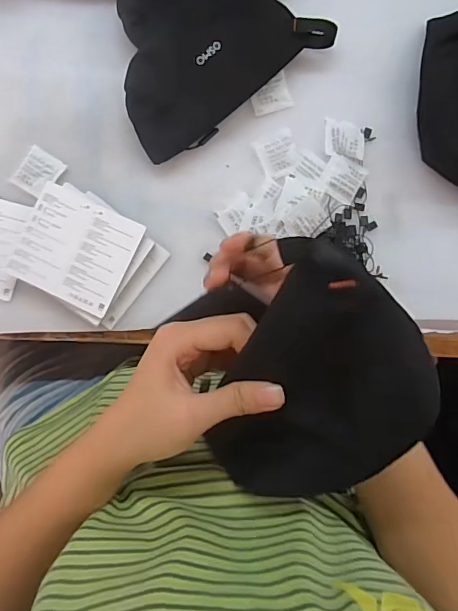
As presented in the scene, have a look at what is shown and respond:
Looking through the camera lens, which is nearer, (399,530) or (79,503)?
(79,503)

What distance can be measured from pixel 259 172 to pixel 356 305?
248 mm

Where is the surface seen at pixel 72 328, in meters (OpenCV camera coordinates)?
(-0.148, 0.018, 0.424)

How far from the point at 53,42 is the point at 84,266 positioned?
22.8cm

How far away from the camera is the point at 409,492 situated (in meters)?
0.382

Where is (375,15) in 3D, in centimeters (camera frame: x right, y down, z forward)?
(14.9, -29.6, 44.1)

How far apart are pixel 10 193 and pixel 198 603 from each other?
1.141 feet

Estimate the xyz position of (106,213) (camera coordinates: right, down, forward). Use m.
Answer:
(-0.112, -0.085, 0.395)

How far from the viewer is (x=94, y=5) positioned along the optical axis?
40.4 centimetres

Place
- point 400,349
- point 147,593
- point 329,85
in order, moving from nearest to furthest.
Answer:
point 400,349 < point 147,593 < point 329,85

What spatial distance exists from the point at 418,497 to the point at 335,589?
127 millimetres

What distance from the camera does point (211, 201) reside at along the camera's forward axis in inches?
16.95

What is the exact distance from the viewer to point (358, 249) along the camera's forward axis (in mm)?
450

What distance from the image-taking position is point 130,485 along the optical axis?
1.141ft

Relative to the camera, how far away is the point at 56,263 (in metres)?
0.391

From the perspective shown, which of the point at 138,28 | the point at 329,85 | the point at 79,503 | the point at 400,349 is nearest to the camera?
the point at 400,349

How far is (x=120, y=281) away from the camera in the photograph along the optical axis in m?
0.401

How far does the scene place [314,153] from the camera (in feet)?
1.442

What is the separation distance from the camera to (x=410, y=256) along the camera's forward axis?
47.1 centimetres

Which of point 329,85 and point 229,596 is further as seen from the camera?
point 329,85

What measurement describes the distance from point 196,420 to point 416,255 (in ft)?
1.008

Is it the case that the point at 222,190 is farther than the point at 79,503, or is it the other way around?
the point at 222,190

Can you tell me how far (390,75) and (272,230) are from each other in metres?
0.197
